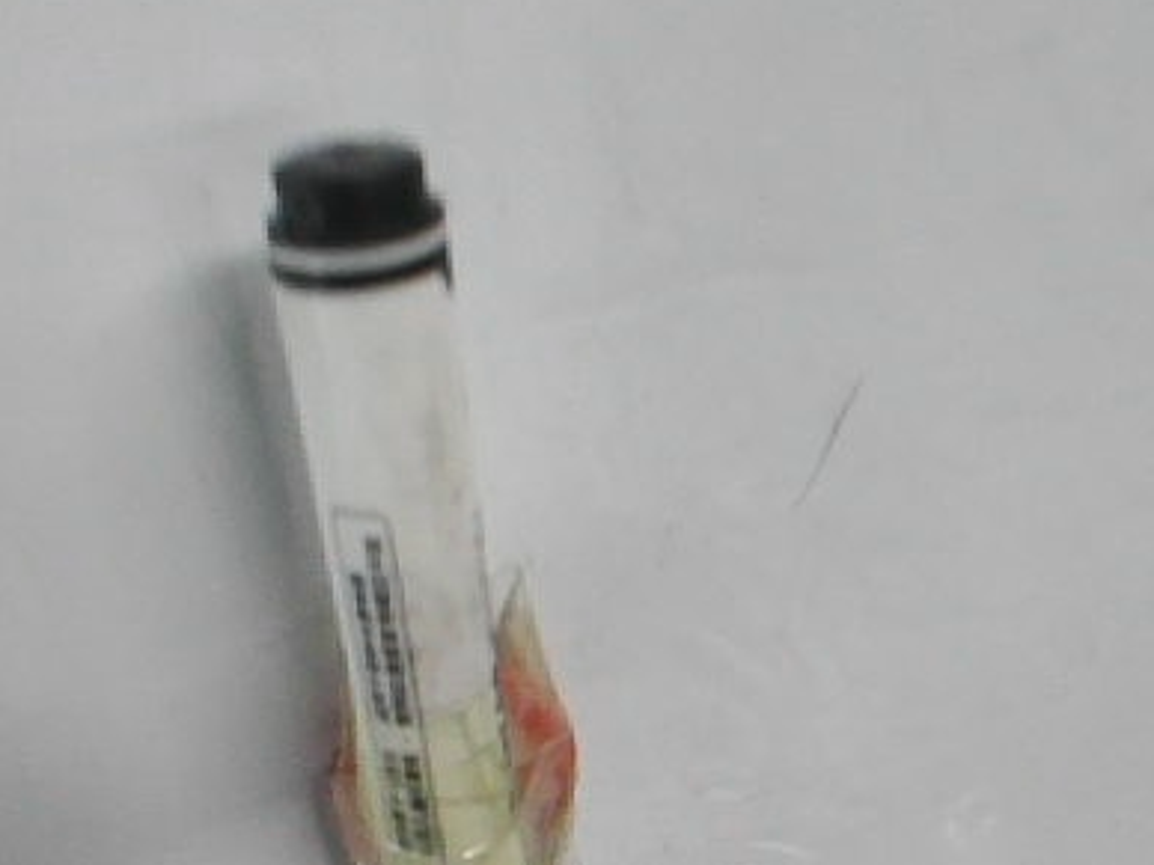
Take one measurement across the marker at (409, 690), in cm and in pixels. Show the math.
True size ≈ 1.6 cm
Endpoints: (350, 698), (495, 679)
Size in the image = sqrt((495 - 350)^2 + (698 - 679)^2) = 146 px
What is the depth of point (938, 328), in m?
0.178
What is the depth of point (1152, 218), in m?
0.180
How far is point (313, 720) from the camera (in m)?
0.173
